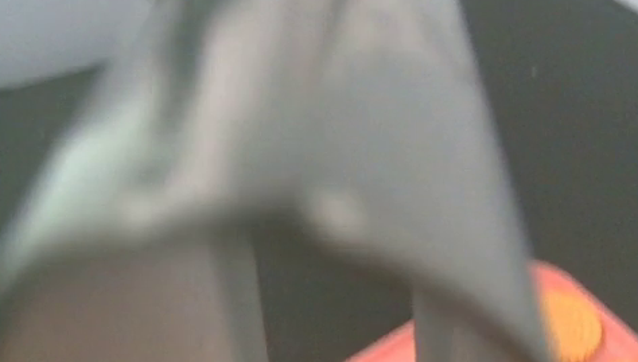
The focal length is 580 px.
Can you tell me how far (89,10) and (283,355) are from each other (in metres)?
0.410

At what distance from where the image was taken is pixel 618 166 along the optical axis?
45.2 cm

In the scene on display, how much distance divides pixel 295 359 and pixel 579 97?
35.7cm

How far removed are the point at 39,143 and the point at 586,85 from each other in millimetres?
471

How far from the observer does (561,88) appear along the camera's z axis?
1.723 feet

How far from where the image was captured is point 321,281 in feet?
1.214

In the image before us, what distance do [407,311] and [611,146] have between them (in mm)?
244

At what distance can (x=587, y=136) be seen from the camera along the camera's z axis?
0.477 meters

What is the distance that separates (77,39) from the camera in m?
0.587

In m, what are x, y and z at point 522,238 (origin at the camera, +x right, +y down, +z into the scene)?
(0.142, 0.040, 0.397)

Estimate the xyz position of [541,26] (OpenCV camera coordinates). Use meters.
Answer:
(0.233, -0.161, 0.604)

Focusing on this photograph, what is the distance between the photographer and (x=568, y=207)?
41.7 centimetres

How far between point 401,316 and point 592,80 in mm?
328

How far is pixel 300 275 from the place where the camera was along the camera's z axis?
0.374 meters

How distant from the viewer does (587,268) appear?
1.240ft

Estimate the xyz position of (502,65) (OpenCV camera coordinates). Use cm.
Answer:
(17.5, -11.0, 55.0)

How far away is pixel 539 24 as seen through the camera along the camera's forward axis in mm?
607
